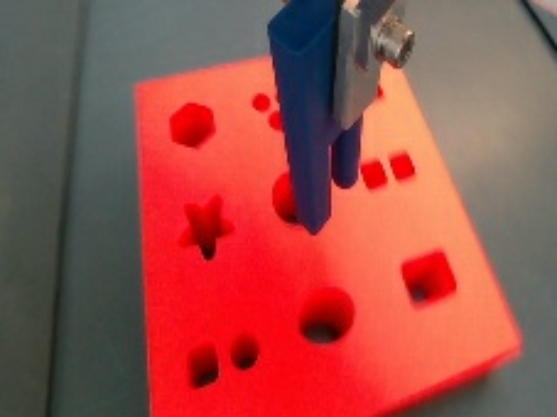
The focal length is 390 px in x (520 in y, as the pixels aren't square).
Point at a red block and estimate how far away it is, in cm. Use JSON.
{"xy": [430, 347], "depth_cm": 24.1}
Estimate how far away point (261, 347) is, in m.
0.233
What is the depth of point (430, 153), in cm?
31.0
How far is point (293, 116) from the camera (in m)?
0.138
